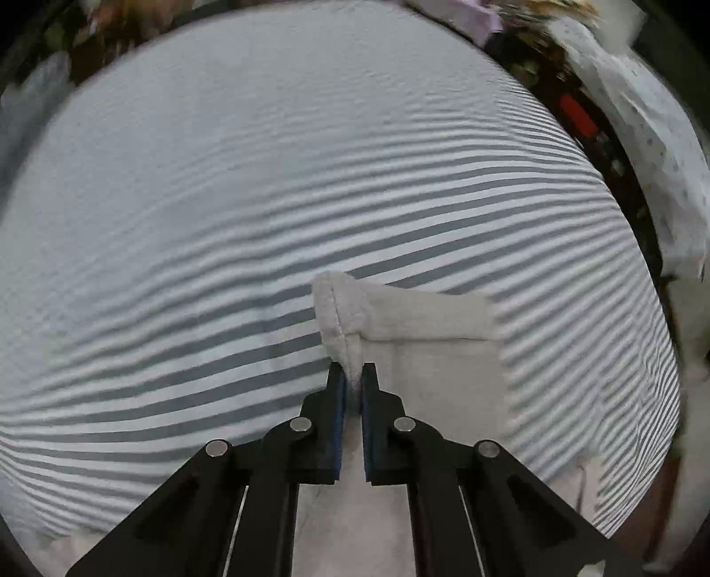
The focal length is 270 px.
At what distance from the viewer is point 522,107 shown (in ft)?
1.084

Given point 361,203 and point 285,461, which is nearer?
point 285,461

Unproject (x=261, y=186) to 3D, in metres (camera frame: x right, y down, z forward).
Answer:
(-0.088, -0.110, 0.232)

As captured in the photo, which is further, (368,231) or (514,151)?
(514,151)

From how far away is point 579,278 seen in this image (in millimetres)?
223

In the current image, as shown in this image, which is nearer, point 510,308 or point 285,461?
point 285,461

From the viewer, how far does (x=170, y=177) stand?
0.771 ft

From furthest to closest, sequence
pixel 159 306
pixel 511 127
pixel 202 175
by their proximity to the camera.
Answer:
pixel 511 127
pixel 202 175
pixel 159 306

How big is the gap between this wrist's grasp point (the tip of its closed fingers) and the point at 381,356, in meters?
0.049

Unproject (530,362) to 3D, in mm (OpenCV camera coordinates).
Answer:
(150, 51, 195)

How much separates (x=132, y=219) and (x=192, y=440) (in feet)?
0.776

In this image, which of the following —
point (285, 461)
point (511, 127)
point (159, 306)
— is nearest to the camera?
point (285, 461)

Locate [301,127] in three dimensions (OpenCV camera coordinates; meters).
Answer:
(-0.060, -0.200, 0.262)

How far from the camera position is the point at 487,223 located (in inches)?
9.06

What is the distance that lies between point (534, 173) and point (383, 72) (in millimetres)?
281

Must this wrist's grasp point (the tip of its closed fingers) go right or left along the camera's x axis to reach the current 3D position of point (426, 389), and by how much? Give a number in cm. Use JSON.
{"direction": "right", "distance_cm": 4.8}

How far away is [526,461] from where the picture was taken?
6.50 inches

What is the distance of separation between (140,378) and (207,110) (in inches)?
14.03

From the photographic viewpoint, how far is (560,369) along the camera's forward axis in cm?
19.4

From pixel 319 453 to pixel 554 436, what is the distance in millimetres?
223

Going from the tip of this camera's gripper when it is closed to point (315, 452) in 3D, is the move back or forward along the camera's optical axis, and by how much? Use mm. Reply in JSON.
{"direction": "back", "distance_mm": 54}

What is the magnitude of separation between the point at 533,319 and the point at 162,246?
346mm

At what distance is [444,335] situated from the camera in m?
0.191

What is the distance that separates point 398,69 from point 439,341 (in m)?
0.438

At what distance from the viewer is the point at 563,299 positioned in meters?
0.213

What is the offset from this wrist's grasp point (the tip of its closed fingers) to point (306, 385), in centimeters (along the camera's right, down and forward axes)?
(-3.4, 1.9, 4.7)

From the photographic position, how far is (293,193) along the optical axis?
0.230 metres
